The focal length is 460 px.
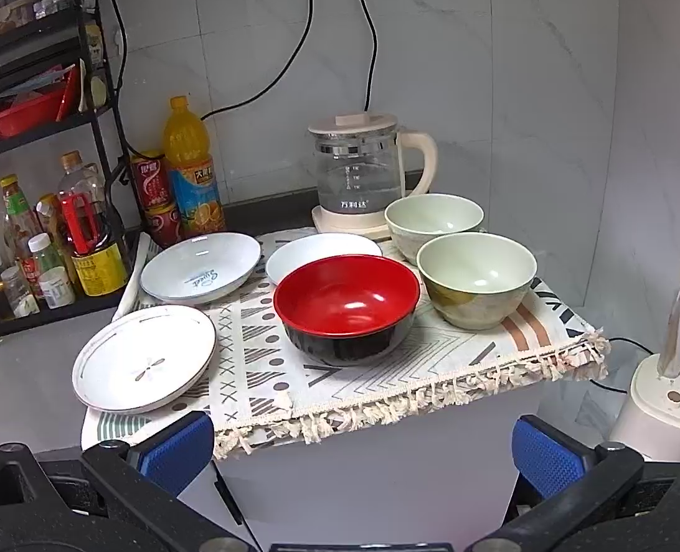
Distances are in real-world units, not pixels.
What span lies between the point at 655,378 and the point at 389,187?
648mm

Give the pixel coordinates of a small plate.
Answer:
(314, 255)

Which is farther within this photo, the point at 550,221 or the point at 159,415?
the point at 550,221

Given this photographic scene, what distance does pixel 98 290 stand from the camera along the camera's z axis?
68.5cm

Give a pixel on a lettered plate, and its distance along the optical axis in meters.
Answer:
(201, 267), 0.763 meters

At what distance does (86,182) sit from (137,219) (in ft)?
0.696

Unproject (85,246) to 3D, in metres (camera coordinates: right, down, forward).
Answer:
(-0.400, -0.051, 0.648)

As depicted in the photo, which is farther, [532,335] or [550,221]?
[550,221]

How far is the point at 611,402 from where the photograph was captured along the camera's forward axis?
1002 millimetres

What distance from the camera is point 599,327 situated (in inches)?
46.53

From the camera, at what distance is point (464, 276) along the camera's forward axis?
0.621 metres

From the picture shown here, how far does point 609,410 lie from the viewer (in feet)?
3.238

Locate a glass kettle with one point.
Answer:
(363, 174)

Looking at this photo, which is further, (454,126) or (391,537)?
(454,126)

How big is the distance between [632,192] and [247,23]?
3.244ft

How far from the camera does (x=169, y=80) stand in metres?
0.748

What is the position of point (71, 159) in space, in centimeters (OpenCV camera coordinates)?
(-41.6, -18.5, 61.6)

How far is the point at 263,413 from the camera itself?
0.481m

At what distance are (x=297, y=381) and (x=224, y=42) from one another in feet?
1.996

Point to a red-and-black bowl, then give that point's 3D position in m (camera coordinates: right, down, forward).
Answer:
(346, 307), at (0.008, 0.040, 0.580)

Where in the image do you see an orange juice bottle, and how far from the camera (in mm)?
[191,174], 757 mm

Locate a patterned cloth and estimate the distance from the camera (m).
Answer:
[348,385], 0.503 m

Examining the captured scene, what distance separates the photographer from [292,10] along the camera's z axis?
2.431ft
